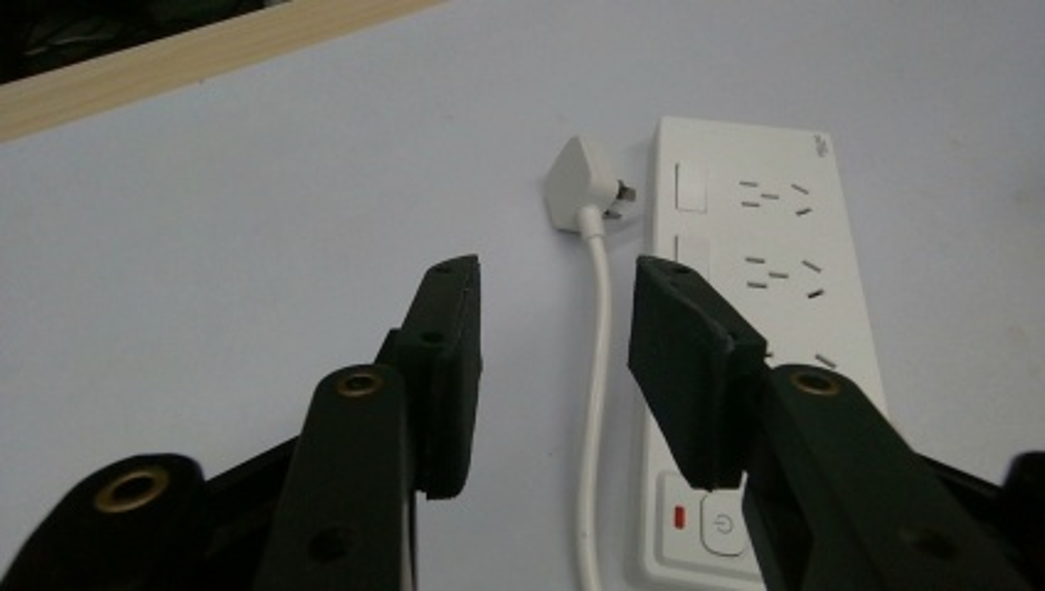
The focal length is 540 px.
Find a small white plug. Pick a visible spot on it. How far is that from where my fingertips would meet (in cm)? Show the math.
Where the fingertips would meet: at (568, 331), depth ≈ 11.4 cm
Small white plug: at (582, 183), depth ≈ 24.4 cm
Forward = object depth - fingertip depth = 24.4 - 11.4 = 13.0 cm
Right of the fingertips ≈ 1.8 cm
Down from the fingertips ≈ -5.9 cm
Distance = √(forward² + right² + down²) = √(13.0² + 1.8² + (-5.9)²) = 14.4 cm
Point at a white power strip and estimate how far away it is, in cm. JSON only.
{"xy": [750, 217], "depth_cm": 23.7}
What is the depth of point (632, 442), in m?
0.211
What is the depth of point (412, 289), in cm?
25.2
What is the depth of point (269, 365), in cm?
23.2
